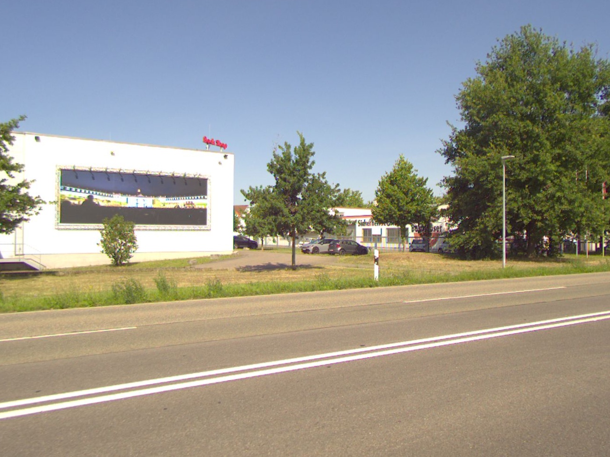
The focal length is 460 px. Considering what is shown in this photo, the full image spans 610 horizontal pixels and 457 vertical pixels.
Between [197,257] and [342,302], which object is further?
[197,257]

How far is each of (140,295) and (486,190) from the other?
27.3 m

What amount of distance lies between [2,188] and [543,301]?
1641 cm

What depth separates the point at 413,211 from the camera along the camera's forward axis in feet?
118

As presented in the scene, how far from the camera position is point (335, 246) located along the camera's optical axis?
40.8m

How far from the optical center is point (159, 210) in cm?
3674

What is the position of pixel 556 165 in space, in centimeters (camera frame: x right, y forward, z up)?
(1578, 2973, 385)

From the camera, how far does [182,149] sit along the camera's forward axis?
3786 centimetres

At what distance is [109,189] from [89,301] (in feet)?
89.3

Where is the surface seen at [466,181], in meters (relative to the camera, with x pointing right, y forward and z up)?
(12.60, 36.80, 3.54)

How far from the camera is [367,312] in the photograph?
335 inches

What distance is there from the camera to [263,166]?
918 inches

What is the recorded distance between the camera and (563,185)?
29.7 meters

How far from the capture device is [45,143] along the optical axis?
1271 inches

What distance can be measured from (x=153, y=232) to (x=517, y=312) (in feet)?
106

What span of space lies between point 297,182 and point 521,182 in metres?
15.9

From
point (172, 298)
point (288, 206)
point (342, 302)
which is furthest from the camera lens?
point (288, 206)

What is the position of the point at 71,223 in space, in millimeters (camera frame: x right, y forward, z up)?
(-17197, 33132, 344)

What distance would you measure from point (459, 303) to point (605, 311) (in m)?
2.43

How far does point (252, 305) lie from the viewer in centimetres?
935

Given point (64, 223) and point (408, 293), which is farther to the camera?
point (64, 223)

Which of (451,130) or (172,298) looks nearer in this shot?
(172,298)

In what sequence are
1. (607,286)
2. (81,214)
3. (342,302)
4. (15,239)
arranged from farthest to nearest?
(81,214)
(15,239)
(607,286)
(342,302)
